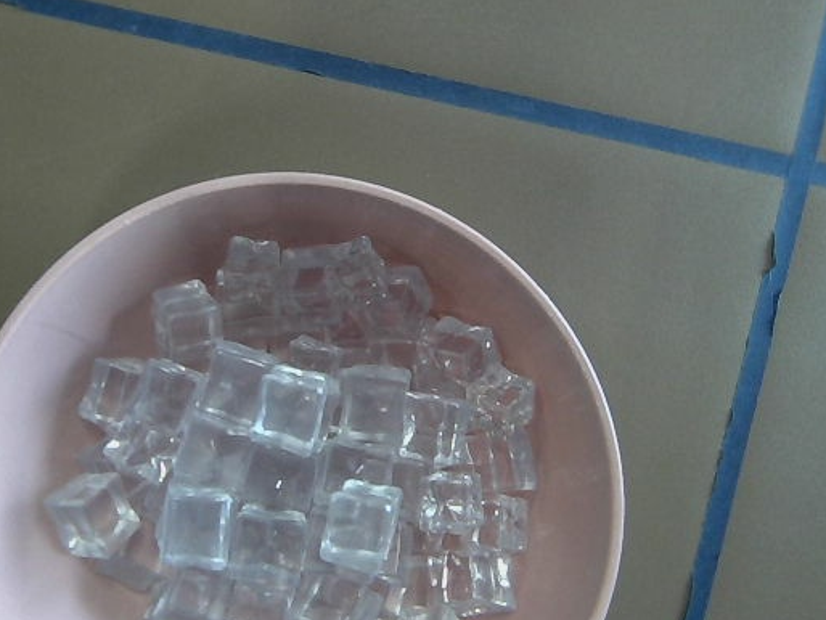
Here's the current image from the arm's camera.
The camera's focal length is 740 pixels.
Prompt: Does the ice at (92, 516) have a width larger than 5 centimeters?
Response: No

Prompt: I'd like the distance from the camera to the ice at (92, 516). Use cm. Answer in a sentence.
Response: Measured from the camera, the ice at (92, 516) is 25.9 centimeters away.

